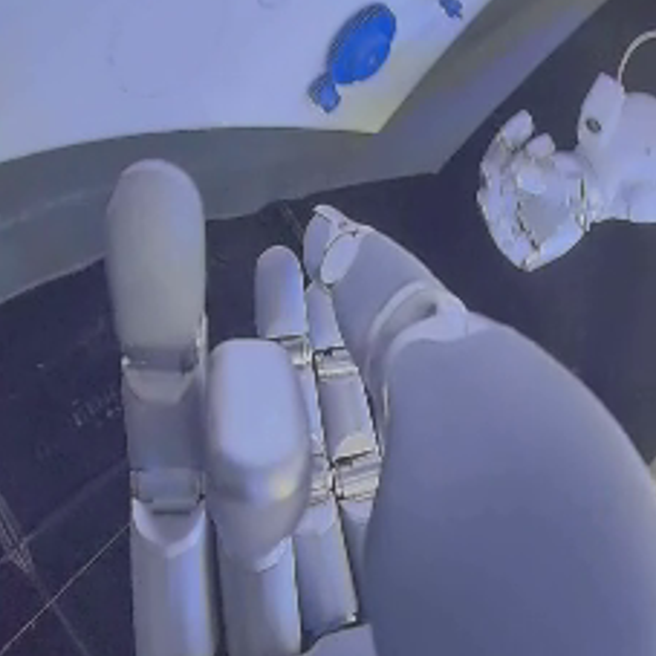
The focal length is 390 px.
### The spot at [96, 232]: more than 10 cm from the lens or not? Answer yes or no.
yes

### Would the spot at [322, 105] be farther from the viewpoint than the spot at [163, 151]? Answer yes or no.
yes

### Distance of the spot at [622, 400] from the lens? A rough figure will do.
approx. 82 cm

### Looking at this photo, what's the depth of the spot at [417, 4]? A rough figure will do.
approx. 28 cm

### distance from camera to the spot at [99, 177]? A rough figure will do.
approx. 22 cm

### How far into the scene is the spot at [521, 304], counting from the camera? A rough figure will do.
approx. 91 cm

